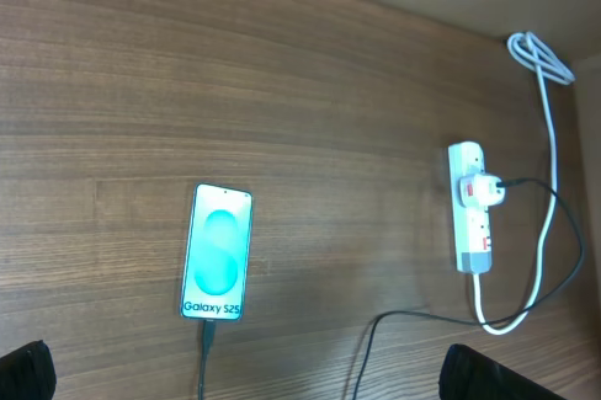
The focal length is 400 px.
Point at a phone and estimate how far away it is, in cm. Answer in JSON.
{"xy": [221, 223], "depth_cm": 44.5}
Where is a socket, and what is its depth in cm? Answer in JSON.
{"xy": [467, 160], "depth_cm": 61.9}
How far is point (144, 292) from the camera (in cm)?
40.6
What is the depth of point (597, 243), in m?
0.812
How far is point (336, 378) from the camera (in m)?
0.502
